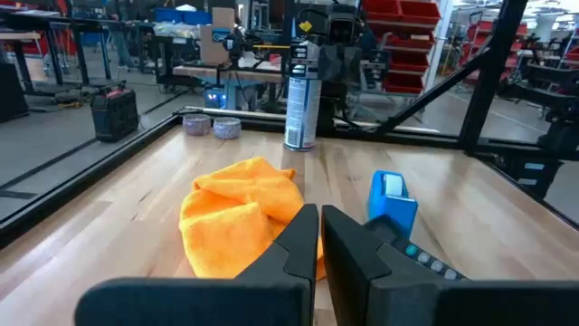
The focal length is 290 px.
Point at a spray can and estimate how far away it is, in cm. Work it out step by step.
Pixel: (304, 91)
Endpoints: (287, 107), (317, 110)
Apparent size = sqrt((317 - 287)^2 + (110 - 107)^2) = 30 px
Actual size ≈ 6.1 cm
Depth = focal length * actual size / apparent size = 290 * 6.1 / 30 = 59.0 cm
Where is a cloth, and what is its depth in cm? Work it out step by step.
Pixel: (233, 207)
Endpoints: (183, 239), (301, 196)
Apparent size = sqrt((301 - 183)^2 + (239 - 196)^2) = 126 px
Actual size ≈ 15.4 cm
Depth = focal length * actual size / apparent size = 290 * 15.4 / 126 = 35.4 cm
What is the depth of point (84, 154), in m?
2.310
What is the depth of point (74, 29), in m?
3.589
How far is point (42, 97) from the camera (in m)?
3.538
